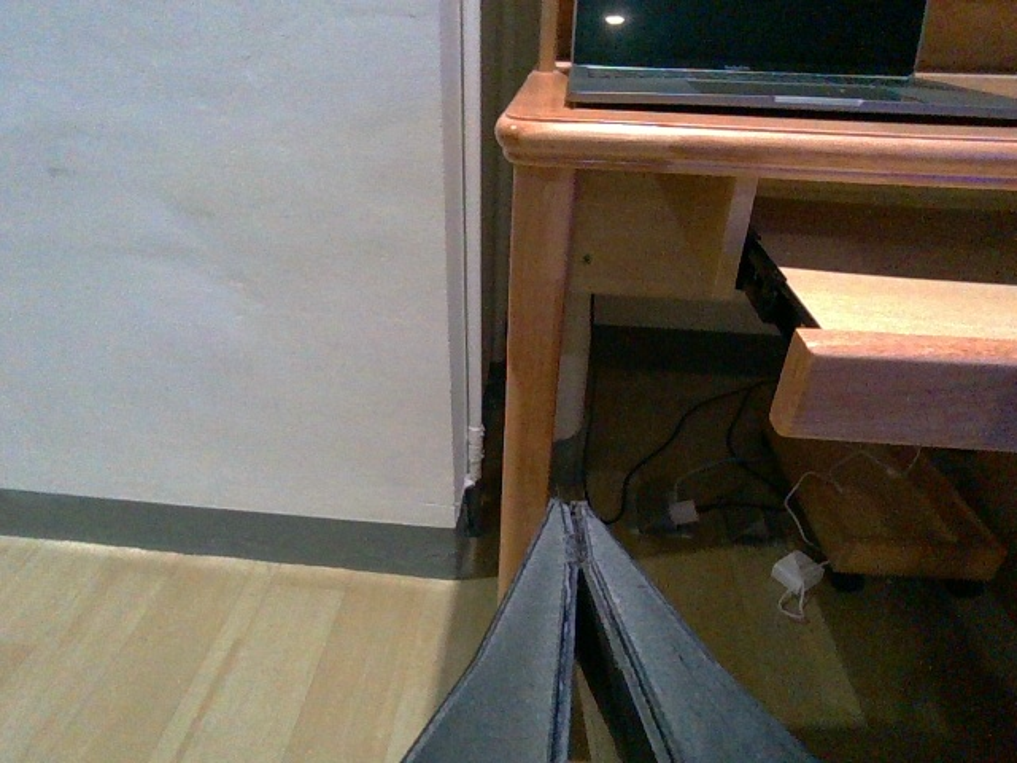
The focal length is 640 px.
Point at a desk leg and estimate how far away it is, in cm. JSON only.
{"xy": [542, 191], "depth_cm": 39.2}
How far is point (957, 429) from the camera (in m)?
0.28
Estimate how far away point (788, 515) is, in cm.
116.9
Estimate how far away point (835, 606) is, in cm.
100.0
